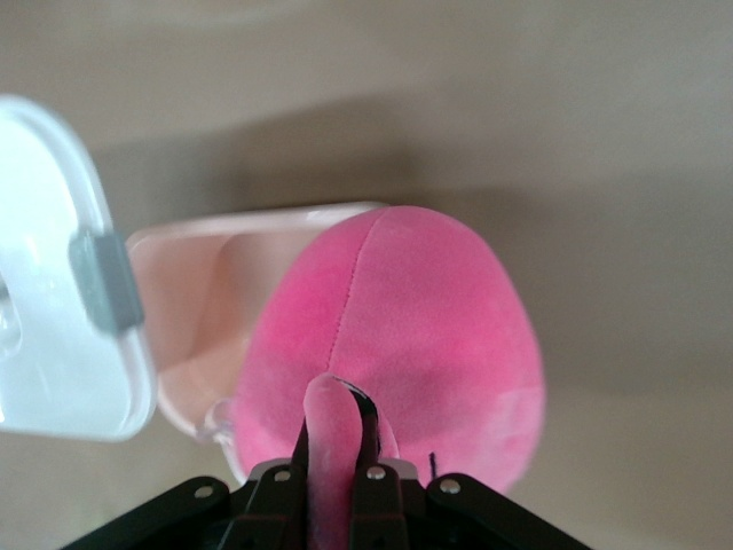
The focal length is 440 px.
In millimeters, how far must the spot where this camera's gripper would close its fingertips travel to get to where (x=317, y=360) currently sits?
30

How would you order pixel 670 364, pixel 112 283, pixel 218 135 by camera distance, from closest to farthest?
1. pixel 112 283
2. pixel 670 364
3. pixel 218 135

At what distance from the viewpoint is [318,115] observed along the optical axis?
1.537 feet

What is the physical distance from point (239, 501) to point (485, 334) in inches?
4.51

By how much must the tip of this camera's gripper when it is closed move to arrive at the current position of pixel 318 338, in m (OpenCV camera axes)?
(-0.009, -0.035, 0.014)

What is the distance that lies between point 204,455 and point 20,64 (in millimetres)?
634

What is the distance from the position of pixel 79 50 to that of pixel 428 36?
0.46m

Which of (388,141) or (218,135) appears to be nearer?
(388,141)

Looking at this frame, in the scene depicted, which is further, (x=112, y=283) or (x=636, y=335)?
(x=636, y=335)

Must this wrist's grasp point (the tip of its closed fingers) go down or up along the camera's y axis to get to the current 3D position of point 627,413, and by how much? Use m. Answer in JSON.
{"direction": "down", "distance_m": 0.078}

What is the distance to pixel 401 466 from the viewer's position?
0.424ft

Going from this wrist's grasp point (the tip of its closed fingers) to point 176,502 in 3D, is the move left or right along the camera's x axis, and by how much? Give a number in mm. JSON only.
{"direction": "left", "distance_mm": 35}

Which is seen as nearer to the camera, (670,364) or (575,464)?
(670,364)

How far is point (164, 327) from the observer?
49.2 cm

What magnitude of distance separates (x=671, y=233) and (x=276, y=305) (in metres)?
0.36

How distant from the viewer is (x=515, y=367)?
18.6 centimetres

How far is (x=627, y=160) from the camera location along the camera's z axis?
37.8 cm

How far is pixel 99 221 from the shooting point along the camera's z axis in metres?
0.36

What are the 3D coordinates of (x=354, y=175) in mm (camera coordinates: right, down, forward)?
(-16, -108, 475)

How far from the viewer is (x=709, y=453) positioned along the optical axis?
1.397 ft

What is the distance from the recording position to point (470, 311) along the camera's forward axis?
0.616ft

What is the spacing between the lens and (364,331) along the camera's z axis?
17.6cm

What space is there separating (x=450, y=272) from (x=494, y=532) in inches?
4.58

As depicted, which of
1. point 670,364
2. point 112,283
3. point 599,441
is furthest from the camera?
point 599,441

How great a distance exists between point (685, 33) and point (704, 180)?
11.5cm

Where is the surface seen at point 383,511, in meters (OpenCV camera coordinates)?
(0.003, 0.051, 0.095)

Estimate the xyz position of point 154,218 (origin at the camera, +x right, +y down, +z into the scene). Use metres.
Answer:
(-0.293, -0.080, 0.601)
